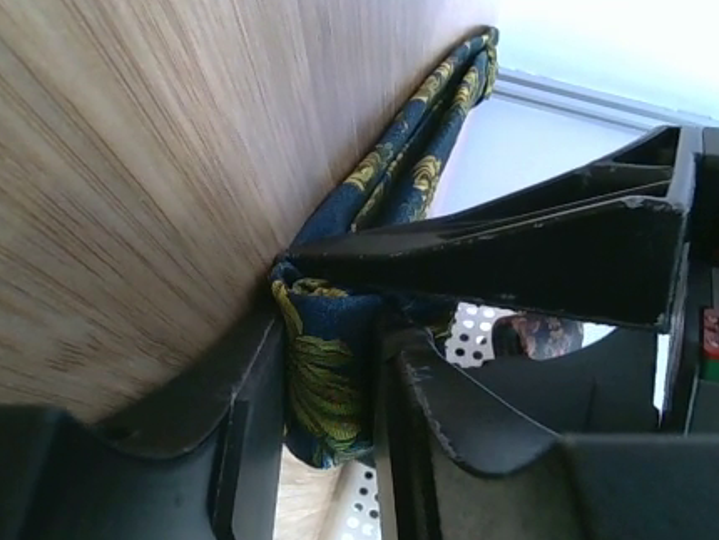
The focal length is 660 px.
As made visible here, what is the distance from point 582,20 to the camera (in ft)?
2.244

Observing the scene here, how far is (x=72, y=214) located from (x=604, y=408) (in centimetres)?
13.0

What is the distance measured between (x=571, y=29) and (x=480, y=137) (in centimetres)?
16.9

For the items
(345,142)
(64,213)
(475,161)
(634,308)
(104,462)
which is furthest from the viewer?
(475,161)

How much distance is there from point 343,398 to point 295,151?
5.2 centimetres

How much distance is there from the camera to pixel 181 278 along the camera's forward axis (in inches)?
3.84

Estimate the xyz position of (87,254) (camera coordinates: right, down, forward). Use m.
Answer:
(-0.030, -0.002, 0.071)

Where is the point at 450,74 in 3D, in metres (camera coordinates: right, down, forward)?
(0.042, -0.091, 0.300)

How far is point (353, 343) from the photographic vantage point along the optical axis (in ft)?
0.436

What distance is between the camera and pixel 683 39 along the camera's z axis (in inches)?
26.10

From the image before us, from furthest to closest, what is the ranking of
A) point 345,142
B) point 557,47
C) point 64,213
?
point 557,47, point 345,142, point 64,213

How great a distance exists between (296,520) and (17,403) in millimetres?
272

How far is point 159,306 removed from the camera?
0.093 meters

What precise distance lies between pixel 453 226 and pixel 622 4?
2.001 feet

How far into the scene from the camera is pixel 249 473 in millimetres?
91

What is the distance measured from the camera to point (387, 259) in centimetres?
13.5

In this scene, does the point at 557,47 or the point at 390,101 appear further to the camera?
the point at 557,47

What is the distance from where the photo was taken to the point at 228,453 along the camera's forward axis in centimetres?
7.0

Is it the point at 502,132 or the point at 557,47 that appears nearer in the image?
the point at 557,47

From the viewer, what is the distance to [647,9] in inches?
25.24

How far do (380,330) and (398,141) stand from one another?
104 millimetres

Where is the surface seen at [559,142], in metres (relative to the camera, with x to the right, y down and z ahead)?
(0.246, -0.157, 0.806)

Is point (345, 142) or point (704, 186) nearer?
point (704, 186)
